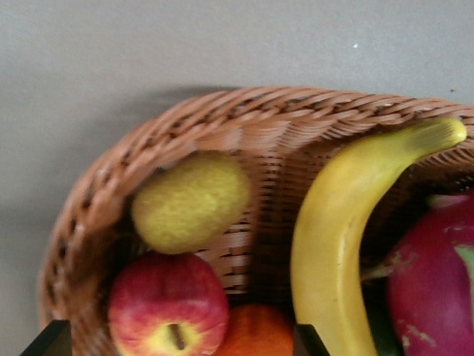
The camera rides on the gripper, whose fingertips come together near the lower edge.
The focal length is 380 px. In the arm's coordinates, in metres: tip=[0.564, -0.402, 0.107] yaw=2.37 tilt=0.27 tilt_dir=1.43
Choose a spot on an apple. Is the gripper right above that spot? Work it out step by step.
Apple: at (168, 300)
Going straight down, the gripper lands at: (175, 300)
Gap right in the image ≈ -0.004 m
Gap up in the image ≈ 0.000 m
Image right, in the arm's axes = (cos(yaw), sin(yaw)) = (cos(2.37), sin(2.37)) = (-0.717, 0.697)
Image up, in the arm's axes = (-sin(yaw), cos(yaw)) = (-0.697, -0.717)
Move = gap right × image right + gap up × image up = -0.004 × (-0.717, 0.697) + 0.000 × (-0.697, -0.717) = (0.003, -0.003) m
Goal = tip + move = (0.564, -0.402) + (0.003, -0.003) = (0.567, -0.405) m
Distance to move = √(0.003² + (-0.003)²) = 0.004 m
Lined up (within 0.02 m)? 0.004 < 0.02, so yes
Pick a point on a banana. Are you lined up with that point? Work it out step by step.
Banana: at (344, 193)
Going straight down, the gripper lands at: (175, 300)
Gap right in the image ≈ 0.098 m
Gap up in the image ≈ 0.049 m
Image right, in the arm's axes = (cos(yaw), sin(yaw)) = (cos(2.37), sin(2.37)) = (-0.717, 0.697)
Image up, in the arm's axes = (-sin(yaw), cos(yaw)) = (-0.697, -0.717)
Move = gap right × image right + gap up × image up = 0.098 × (-0.717, 0.697) + 0.049 × (-0.697, -0.717) = (-0.104, 0.033) m
Goal = tip + move = (0.564, -0.402) + (-0.104, 0.033) = (0.460, -0.369) m
Distance to move = √((-0.104)² + 0.033²) = 0.109 m
Lined up (within 0.02 m)? 0.109 ≥ 0.02, so no
